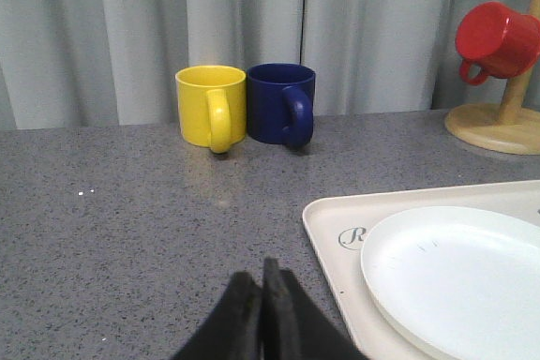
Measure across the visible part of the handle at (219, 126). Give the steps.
Physical size ≈ 7.3 cm
Edges: (217, 89), (221, 151)
Apparent size = √((221 − 217)² + (151 − 89)²) = 62 px
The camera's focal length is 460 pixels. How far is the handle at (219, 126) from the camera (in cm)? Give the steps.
Distance from the camera = focal length × physical size ÷ apparent size = 460 × 7.3 ÷ 62 = 54.2 cm
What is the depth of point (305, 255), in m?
0.40
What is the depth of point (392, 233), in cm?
40.7
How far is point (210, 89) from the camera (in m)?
0.54
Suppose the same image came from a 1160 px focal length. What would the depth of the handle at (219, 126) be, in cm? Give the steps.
Distance from the camera = focal length × physical size ÷ apparent size = 1160 × 7.3 ÷ 62 = 136.6 cm
